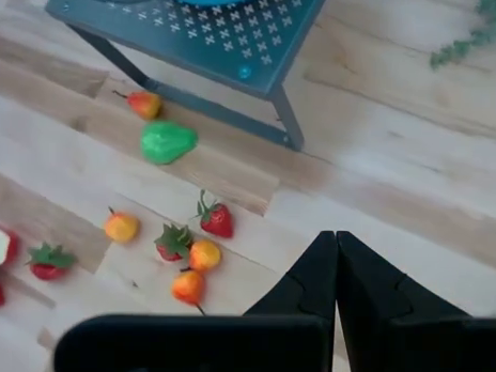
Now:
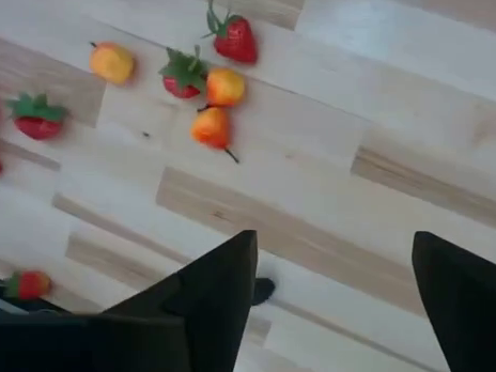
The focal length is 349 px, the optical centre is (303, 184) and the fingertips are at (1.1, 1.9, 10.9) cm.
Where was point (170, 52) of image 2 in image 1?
[165, 227]
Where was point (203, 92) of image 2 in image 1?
[186, 258]
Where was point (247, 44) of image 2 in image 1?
[225, 225]
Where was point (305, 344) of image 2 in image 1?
out of view
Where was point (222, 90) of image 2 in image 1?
[200, 259]
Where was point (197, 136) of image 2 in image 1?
[175, 293]
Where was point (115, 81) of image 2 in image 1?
[120, 241]
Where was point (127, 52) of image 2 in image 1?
[134, 220]
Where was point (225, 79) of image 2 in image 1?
[203, 251]
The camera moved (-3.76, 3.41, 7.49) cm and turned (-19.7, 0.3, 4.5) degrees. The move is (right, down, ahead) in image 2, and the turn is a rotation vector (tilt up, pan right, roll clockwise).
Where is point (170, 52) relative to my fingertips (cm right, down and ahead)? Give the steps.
Same point in image 1: (165, 227)
Lens distortion: small
Without the rotation = (165, 227) rotated by (19.7, -0.3, -4.5) degrees = (160, 117)
Parallax in y = 117 - 52 = 65 px
Pixels from centre = 117 - 184 = -67 px
Depth = (focal length * move down - pixels from centre * move ahead) / parallax = (349 * 3.41 - (-67) * 7.49) / 65 = (1190.09 - (-501.83)) / 65 = 1691.92 / 65 = 26.0 cm
Right of the camera = (x - centre x) * depth / focal length = (170 - 303) * 26.0 / 349 = -9.9 cm
Down from the camera = (y - centre y) * depth / focal length = (52 - 184) * 26.0 / 349 = -9.8 cm
From the fingertips = (right, down, depth) - fingertips = (-9.9, -9.8, 26.0) - (1.1, 1.9, 10.9) = (-11.0, -11.7, 15.1) cm
If I closed now, would that point be between the fingertips? no
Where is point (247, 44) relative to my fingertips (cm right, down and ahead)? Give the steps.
Same point in image 1: (225, 225)
Lens distortion: small
Without the rotation = (225, 225) rotated by (19.7, -0.3, -4.5) degrees = (220, 110)
Parallax in y = 110 - 44 = 66 px
Pixels from centre = 110 - 184 = -74 px
Depth = (focal length * move down - pixels from centre * move ahead) / parallax = (349 * 3.41 - (-74) * 7.49) / 66 = (1190.09 - (-554.26)) / 66 = 1744.35 / 66 = 26.4 cm
Right of the camera = (x - centre x) * depth / focal length = (247 - 303) * 26.4 / 349 = -4.2 cm
Down from the camera = (y - centre y) * depth / focal length = (44 - 184) * 26.4 / 349 = -10.6 cm
From the fingertips = (right, down, depth) - fingertips = (-4.2, -10.6, 26.4) - (1.1, 1.9, 10.9) = (-5.3, -12.5, 15.5) cm
If I closed now, would that point be between the fingertips? no
